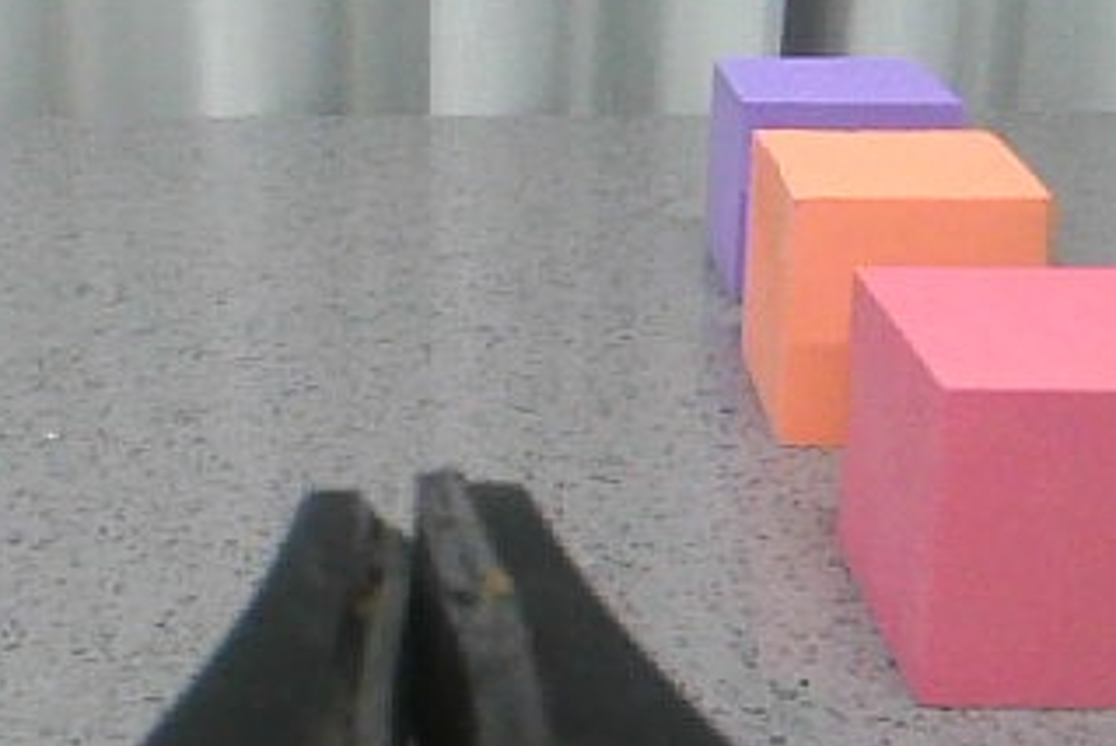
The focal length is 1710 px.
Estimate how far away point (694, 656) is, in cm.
31.8
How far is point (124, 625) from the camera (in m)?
0.33
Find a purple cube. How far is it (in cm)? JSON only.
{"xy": [809, 92], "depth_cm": 49.4}
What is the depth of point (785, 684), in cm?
30.9
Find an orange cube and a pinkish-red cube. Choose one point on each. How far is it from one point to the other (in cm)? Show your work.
Orange cube: pixel (841, 197), depth ≈ 38.8 cm
Pinkish-red cube: pixel (1068, 495), depth ≈ 28.9 cm
Offset in the image plane ≈ 5.2 cm
Depth offset = 38.8 - 28.9 = 9.9 cm
Distance = sqrt(offset in the image plane^2 + depth offset^2) = sqrt(5.2^2 + 9.9^2) = 11.2 cm
